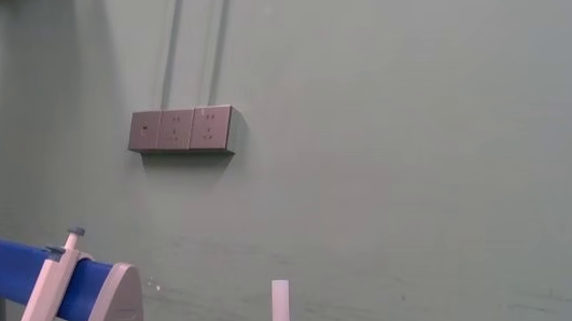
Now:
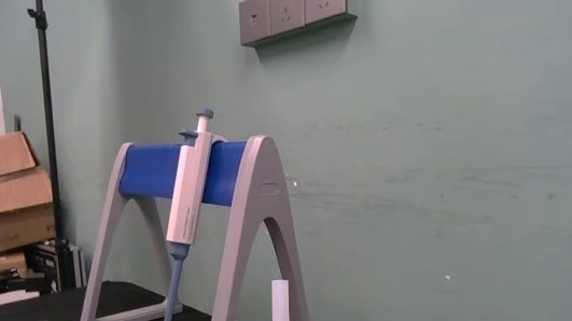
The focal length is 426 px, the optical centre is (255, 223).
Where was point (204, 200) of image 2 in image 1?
[58, 315]
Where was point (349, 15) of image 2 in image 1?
[228, 151]
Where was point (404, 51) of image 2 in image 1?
[269, 191]
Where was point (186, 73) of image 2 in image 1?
[68, 159]
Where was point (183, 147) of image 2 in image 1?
[47, 260]
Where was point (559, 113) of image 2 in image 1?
[377, 269]
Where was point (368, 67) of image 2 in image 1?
[238, 197]
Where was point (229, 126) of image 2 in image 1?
[104, 223]
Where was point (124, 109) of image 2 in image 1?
out of view
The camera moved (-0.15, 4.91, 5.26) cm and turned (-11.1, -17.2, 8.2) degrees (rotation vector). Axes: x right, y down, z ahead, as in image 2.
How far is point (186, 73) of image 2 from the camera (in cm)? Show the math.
In image 1: (68, 159)
Lens distortion: small
Without the rotation = (68, 159) rotated by (11.1, 17.2, -8.2) degrees = (189, 98)
Disparity in y = 98 - 73 = 25 px
Pixels from centre = 98 - 223 = -125 px
Depth = (focal length * move down - pixels from centre * move ahead) / disparity = (426 * 4.91 - (-125) * 5.26) / 25 = (2091.66 - (-657.5)) / 25 = 2749.16 / 25 = 110.0 cm
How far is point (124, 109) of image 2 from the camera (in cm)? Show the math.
In image 1: out of view, so can't triangulate
Estimated depth ~ 135.1 cm
